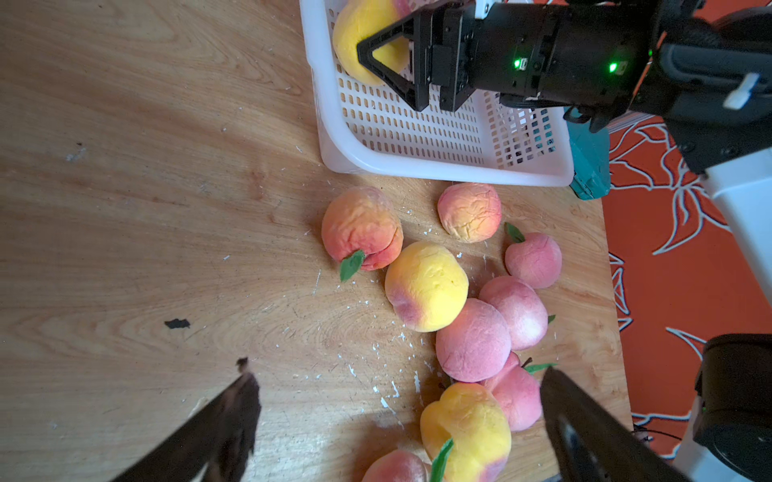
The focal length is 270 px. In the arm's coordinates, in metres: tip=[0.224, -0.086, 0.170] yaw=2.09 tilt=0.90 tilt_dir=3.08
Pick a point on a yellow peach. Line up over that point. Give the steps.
Yellow peach: at (427, 283)
Spot straight below the gripper: (280, 341)
Error right in the image ≈ 0.100 m
Error up in the image ≈ 0.043 m
Image right, in the arm's axes = (cos(yaw), sin(yaw)) = (cos(2.09), sin(2.09)) = (-0.496, 0.868)
Image up, in the arm's axes = (-sin(yaw), cos(yaw)) = (-0.868, -0.496)
Move = error right × image right + error up × image up = 0.100 × (-0.496, 0.868) + 0.043 × (-0.868, -0.496) = (-0.087, 0.065) m
Goal = tip + move = (0.224, -0.086) + (-0.087, 0.065) = (0.137, -0.021) m
Length of the move = √((-0.087)² + 0.065²) = 0.109 m
Lined up already (within 0.02 m)? 0.109 ≥ 0.02, so no
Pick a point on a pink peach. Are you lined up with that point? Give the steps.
Pink peach: at (505, 292)
Spot straight below the gripper: (280, 341)
Error right in the image ≈ 0.230 m
Error up in the image ≈ 0.040 m
Image right, in the arm's axes = (cos(yaw), sin(yaw)) = (cos(2.09), sin(2.09)) = (-0.496, 0.868)
Image up, in the arm's axes = (-sin(yaw), cos(yaw)) = (-0.868, -0.496)
Move = error right × image right + error up × image up = 0.230 × (-0.496, 0.868) + 0.040 × (-0.868, -0.496) = (-0.149, 0.180) m
Goal = tip + move = (0.224, -0.086) + (-0.149, 0.180) = (0.075, 0.094) m
Length of the move = √((-0.149)² + 0.180²) = 0.234 m
Lined up (within 0.02 m)? 0.234 ≥ 0.02, so no
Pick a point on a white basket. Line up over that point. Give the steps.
White basket: at (491, 143)
Spot straight below the gripper: (280, 341)
Error right in the image ≈ 0.286 m
Error up in the image ≈ 0.256 m
Image right, in the arm's axes = (cos(yaw), sin(yaw)) = (cos(2.09), sin(2.09)) = (-0.496, 0.868)
Image up, in the arm's axes = (-sin(yaw), cos(yaw)) = (-0.868, -0.496)
Move = error right × image right + error up × image up = 0.286 × (-0.496, 0.868) + 0.256 × (-0.868, -0.496) = (-0.364, 0.121) m
Goal = tip + move = (0.224, -0.086) + (-0.364, 0.121) = (-0.140, 0.035) m
Length of the move = √((-0.364)² + 0.121²) = 0.384 m
Lined up already (within 0.02 m)? 0.384 ≥ 0.02, so no
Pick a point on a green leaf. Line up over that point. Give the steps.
Green leaf: at (352, 263)
Spot straight below the gripper: (280, 341)
Error right in the image ≈ 0.044 m
Error up in the image ≈ 0.058 m
Image right, in the arm's axes = (cos(yaw), sin(yaw)) = (cos(2.09), sin(2.09)) = (-0.496, 0.868)
Image up, in the arm's axes = (-sin(yaw), cos(yaw)) = (-0.868, -0.496)
Move = error right × image right + error up × image up = 0.044 × (-0.496, 0.868) + 0.058 × (-0.868, -0.496) = (-0.072, 0.009) m
Goal = tip + move = (0.224, -0.086) + (-0.072, 0.009) = (0.152, -0.077) m
Length of the move = √((-0.072)² + 0.009²) = 0.073 m
Lined up already (within 0.02 m)? 0.073 ≥ 0.02, so no
